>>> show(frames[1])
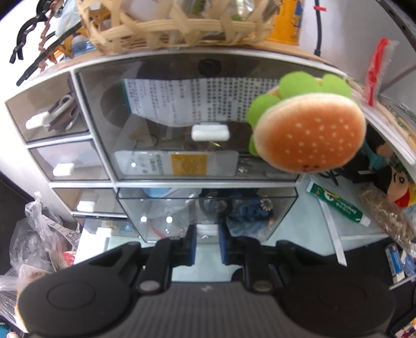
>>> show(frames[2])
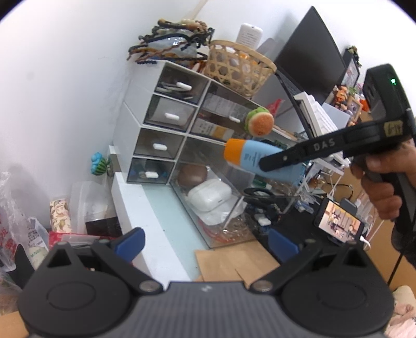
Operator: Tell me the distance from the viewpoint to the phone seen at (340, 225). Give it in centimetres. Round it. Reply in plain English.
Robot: 39 centimetres, roughly.
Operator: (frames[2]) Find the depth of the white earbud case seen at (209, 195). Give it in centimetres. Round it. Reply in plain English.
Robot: Roughly 27 centimetres.
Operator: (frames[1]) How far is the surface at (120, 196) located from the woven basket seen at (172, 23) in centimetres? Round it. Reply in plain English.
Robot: That's roughly 14 centimetres.
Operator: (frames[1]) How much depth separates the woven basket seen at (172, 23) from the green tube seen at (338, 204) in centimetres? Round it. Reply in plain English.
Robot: About 19 centimetres further away.
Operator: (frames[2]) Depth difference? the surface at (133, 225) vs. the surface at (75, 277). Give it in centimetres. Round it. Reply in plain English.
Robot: It's 16 centimetres farther away.
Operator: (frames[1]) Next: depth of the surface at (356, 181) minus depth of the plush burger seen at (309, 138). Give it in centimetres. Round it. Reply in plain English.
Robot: Estimated 19 centimetres.
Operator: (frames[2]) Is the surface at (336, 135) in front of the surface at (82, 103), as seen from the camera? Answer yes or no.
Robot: Yes.
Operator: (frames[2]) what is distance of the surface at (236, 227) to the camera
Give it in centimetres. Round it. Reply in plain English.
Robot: Its depth is about 26 centimetres.
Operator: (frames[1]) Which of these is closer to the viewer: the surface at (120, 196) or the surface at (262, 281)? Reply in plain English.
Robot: The closer one is the surface at (262, 281).
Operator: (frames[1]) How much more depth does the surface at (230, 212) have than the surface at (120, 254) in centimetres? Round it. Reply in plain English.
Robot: Looks like 8 centimetres.
